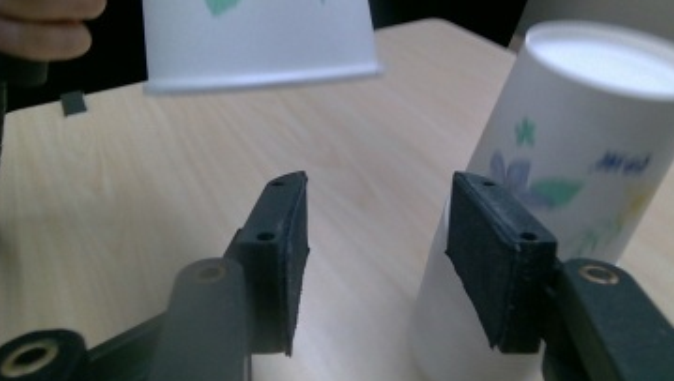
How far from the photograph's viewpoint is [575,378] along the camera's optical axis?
6.7cm

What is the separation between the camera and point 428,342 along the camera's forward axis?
21.2cm

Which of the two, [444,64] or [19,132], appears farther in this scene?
[444,64]

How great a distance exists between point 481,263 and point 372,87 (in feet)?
1.319

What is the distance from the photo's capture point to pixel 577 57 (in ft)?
0.408

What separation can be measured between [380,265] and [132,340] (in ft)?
0.745

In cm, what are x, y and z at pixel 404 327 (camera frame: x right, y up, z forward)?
(4.1, -8.3, 24.8)

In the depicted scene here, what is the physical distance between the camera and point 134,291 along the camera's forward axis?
26.2 centimetres

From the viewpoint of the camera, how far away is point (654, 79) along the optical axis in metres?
0.115

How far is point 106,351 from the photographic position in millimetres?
62

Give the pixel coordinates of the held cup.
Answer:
(258,12)

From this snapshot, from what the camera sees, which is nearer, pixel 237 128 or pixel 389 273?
pixel 389 273

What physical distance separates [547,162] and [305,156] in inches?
10.34

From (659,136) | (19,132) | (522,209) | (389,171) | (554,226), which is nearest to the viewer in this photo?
(522,209)

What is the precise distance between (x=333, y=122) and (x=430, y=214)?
0.148 m

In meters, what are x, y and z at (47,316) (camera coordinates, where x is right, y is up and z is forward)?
(-0.174, -0.076, 0.248)

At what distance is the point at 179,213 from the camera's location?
313 mm

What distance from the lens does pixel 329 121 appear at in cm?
41.3

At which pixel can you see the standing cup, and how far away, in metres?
[584,188], 0.122 metres
